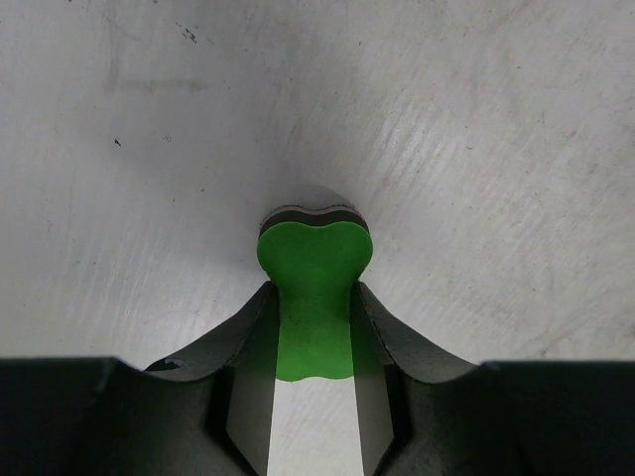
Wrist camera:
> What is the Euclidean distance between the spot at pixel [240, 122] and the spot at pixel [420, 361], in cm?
About 9.5 centimeters.
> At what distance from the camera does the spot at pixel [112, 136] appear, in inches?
5.0 inches, roughly.
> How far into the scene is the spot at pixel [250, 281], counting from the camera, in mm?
Looks like 159 millimeters.
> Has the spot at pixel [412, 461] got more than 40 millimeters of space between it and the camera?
Yes.
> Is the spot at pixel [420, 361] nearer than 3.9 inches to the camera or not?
Yes.
